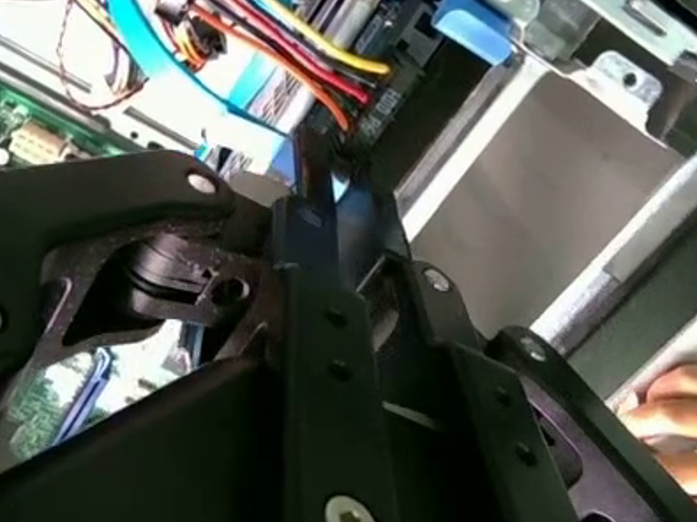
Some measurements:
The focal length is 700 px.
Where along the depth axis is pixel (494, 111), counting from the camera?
164 millimeters
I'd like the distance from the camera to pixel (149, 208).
97 millimeters
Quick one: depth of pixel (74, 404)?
370 millimeters
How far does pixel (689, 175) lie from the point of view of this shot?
162 millimeters
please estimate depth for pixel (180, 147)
310 millimeters
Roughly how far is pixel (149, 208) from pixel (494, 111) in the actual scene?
95 millimeters
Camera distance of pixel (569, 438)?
113 millimeters
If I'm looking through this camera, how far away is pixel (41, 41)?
284 millimeters
